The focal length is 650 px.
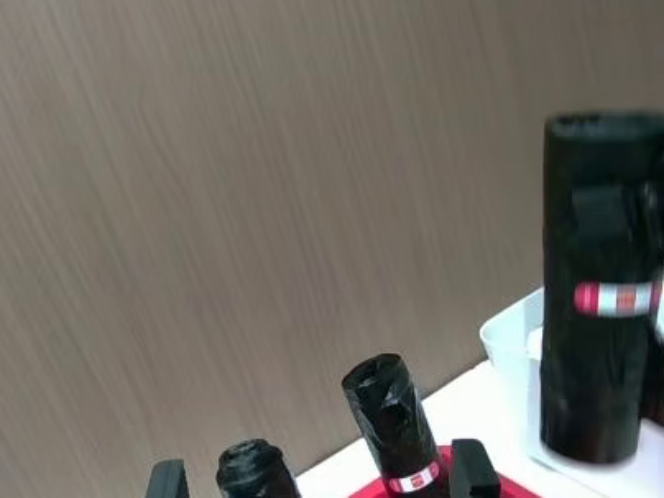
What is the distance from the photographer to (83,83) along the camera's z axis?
1.576ft

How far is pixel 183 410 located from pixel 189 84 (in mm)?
272

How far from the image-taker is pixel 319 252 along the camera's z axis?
1.958 ft

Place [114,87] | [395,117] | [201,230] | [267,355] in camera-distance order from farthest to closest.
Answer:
1. [395,117]
2. [267,355]
3. [201,230]
4. [114,87]

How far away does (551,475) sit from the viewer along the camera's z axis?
51.6cm

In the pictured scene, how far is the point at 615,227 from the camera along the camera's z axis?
0.25 m

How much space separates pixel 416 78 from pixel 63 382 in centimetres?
41.8

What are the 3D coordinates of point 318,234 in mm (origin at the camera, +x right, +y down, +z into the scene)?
(-13, -13, 595)

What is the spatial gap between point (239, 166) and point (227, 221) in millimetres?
47

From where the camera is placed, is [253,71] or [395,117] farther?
[395,117]

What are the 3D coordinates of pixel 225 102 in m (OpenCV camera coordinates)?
(-0.089, -0.122, 0.538)

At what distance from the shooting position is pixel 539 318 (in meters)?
0.56

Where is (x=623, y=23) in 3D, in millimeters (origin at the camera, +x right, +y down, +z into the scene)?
(333, -257, 761)

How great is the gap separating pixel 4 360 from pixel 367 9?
1.410 ft

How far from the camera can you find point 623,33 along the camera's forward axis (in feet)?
2.50

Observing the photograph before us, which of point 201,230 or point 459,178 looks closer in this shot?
point 201,230

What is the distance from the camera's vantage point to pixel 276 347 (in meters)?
0.58

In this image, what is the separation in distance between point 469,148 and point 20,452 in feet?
1.63

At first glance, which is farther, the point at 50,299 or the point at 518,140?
the point at 518,140

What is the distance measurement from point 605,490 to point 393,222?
292mm

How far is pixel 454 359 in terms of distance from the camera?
69.2 centimetres

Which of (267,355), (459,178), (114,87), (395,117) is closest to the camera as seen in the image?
(114,87)

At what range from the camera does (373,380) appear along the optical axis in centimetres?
40.1
